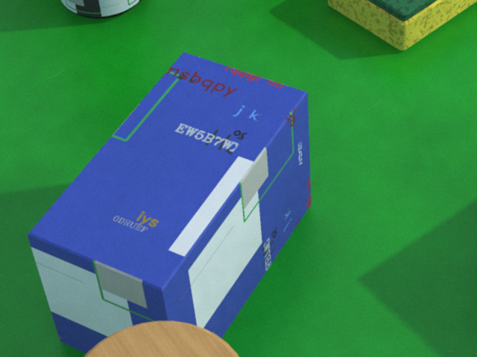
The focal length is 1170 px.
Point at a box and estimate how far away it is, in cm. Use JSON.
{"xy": [178, 206], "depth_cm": 48.6}
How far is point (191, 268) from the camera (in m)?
0.48
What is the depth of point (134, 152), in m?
0.51
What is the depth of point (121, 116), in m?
0.64
